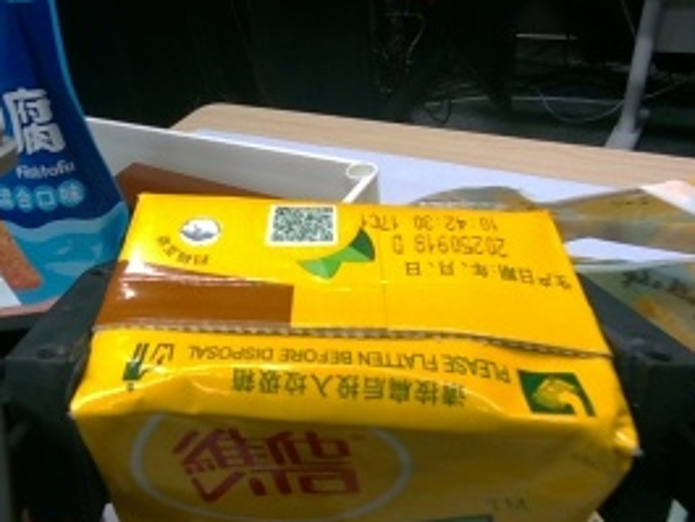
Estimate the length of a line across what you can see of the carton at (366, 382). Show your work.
True span ≈ 6.4 cm
Opposite edges: (74, 382), (620, 382)
Span in pixels = 620 − 74 = 546 px
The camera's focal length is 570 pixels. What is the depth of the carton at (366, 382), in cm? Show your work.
Distance = focal length × true span ÷ span in pixels = 570 × 6.4 ÷ 546 = 6.7 cm
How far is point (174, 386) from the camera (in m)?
0.064
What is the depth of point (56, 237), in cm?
33.9
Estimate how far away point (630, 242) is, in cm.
18.5
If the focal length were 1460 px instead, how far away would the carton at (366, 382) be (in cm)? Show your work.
Distance = focal length × true span ÷ span in pixels = 1460 × 6.4 ÷ 546 = 17.1 cm
